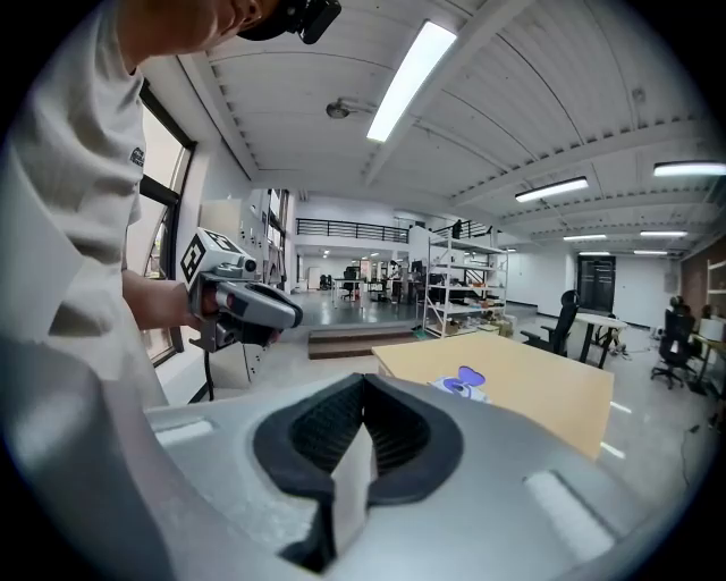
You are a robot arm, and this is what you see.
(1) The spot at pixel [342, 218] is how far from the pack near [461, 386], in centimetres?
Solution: 523.0 cm
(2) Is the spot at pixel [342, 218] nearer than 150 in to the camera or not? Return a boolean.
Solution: false
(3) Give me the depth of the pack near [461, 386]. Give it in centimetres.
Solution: 52.3 cm
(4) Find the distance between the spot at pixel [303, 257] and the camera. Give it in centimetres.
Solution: 520.4 cm
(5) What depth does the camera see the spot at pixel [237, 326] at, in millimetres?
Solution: 210 mm
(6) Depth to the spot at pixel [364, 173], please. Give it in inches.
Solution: 105.3 in
